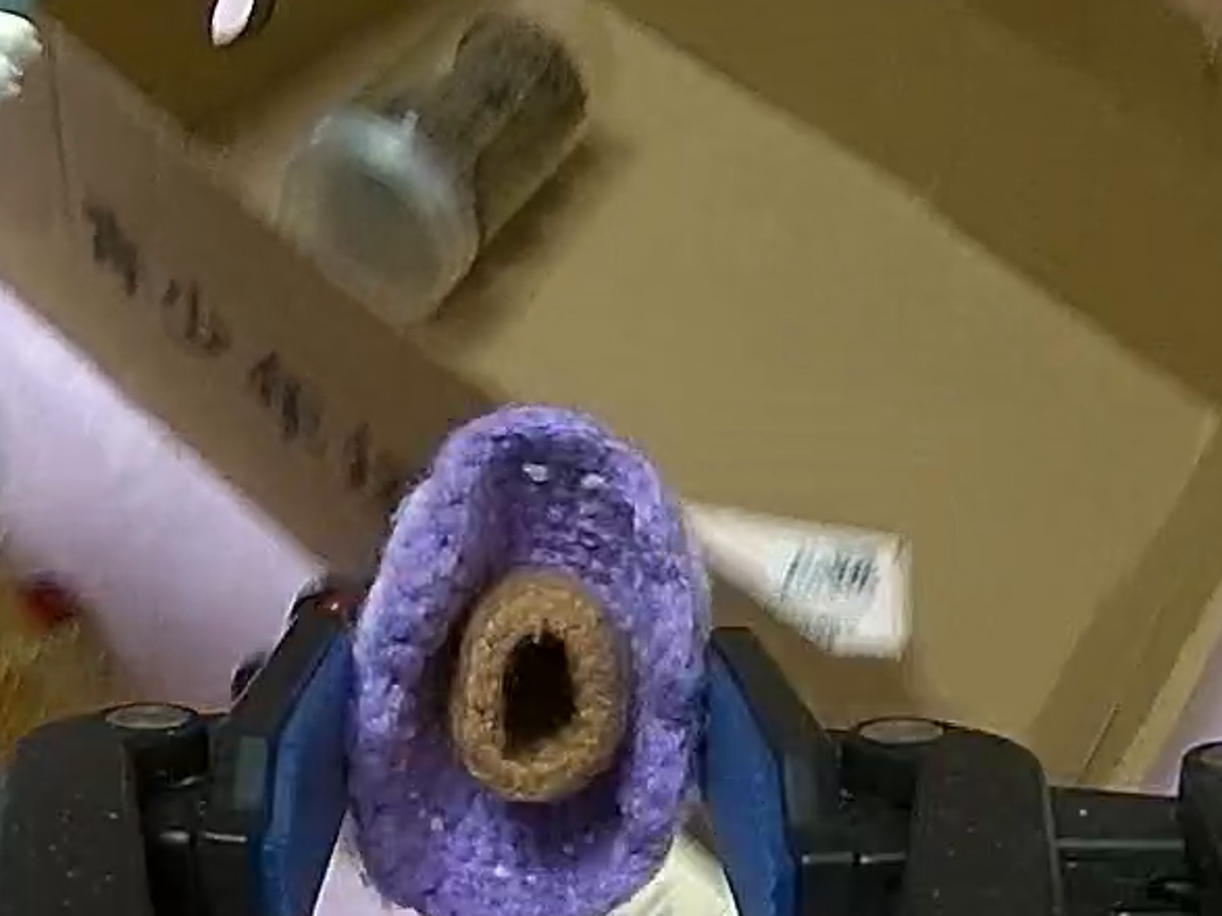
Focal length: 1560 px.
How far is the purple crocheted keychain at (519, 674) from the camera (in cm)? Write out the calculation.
True size ≈ 2.9 cm
Edges: (354, 662), (703, 689)
Size in pixels = sqrt((703 - 354)^2 + (689 - 662)^2) = 350 px
Depth = focal length * true size / size in pixels = 1560 * 2.9 / 350 = 12.9 cm
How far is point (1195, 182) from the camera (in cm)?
39.0
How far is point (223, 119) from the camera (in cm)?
43.8
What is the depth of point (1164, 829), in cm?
8.9
